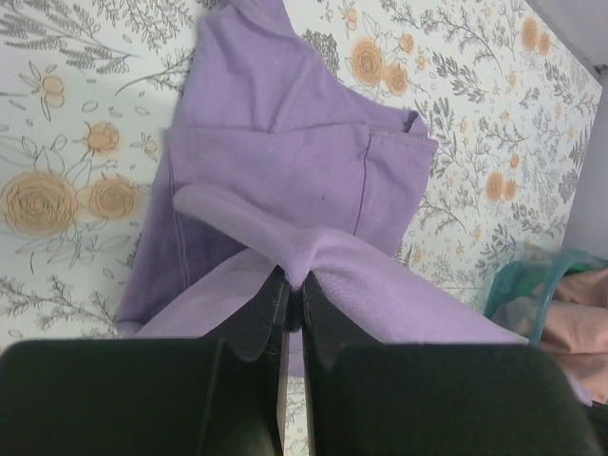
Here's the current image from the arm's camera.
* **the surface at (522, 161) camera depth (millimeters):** 516
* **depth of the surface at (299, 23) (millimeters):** 301
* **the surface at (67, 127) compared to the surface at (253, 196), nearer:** surface at (67, 127)
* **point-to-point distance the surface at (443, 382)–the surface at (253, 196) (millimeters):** 277
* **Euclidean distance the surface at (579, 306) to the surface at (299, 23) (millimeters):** 494
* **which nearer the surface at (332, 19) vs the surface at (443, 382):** surface at (443, 382)
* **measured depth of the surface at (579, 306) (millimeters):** 486
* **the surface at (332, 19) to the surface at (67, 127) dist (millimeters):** 227
